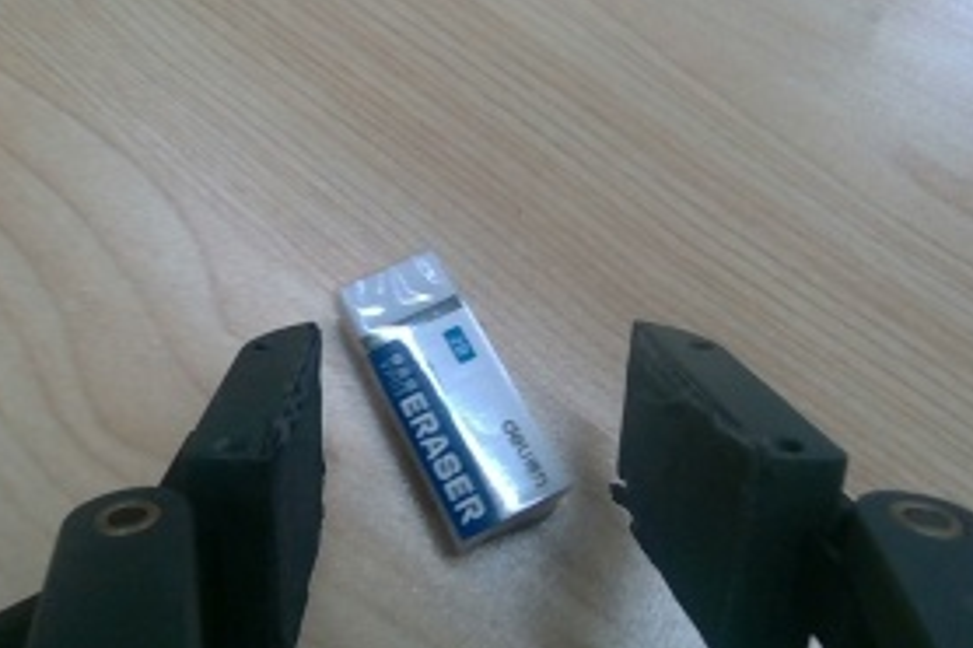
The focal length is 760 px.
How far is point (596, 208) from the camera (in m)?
0.138
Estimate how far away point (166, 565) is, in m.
0.061
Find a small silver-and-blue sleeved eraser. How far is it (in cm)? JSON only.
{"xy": [453, 415], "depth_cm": 11.1}
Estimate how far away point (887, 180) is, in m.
0.141
